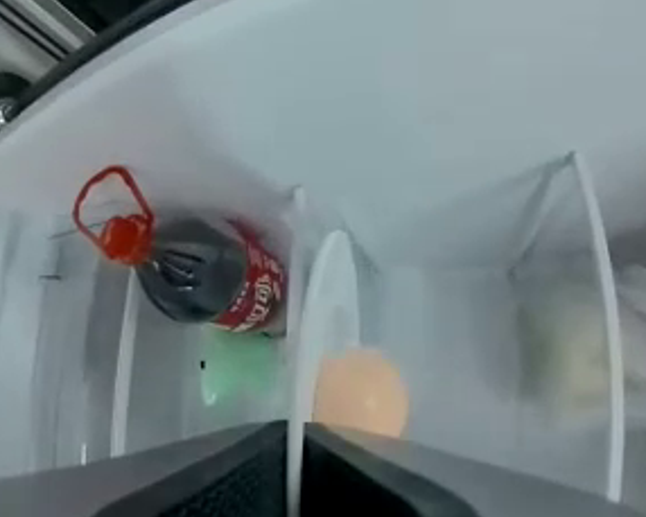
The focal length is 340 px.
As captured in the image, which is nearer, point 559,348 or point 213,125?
point 213,125

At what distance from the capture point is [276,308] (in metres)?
0.35

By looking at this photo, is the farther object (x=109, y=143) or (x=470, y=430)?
(x=470, y=430)

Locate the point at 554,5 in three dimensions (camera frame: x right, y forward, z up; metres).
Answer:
(0.096, 0.107, 0.104)

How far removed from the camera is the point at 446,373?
444mm

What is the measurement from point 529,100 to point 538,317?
0.30m

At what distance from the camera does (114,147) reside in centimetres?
21.0

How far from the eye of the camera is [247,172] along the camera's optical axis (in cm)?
24.3

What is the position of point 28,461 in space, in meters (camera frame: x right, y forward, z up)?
(-0.325, 0.271, -0.227)

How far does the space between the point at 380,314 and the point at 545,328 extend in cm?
22.1

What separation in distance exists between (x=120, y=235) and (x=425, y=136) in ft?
0.73

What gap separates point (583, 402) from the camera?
25.9cm

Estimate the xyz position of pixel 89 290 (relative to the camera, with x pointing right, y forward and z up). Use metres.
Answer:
(-0.233, 0.299, -0.031)

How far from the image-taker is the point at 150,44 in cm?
14.6

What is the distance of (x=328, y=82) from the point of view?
0.16 metres

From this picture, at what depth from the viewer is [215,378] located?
1.188 ft

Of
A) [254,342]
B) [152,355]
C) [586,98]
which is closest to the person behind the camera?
[586,98]

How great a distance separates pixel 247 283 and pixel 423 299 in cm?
27.7

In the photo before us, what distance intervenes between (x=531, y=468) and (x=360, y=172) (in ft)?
1.44

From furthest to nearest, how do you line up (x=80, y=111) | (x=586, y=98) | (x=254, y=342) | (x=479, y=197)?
(x=254, y=342) > (x=479, y=197) > (x=80, y=111) > (x=586, y=98)

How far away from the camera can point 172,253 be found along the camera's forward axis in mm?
256

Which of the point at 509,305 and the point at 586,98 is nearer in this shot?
the point at 586,98

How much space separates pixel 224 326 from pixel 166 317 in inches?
2.55
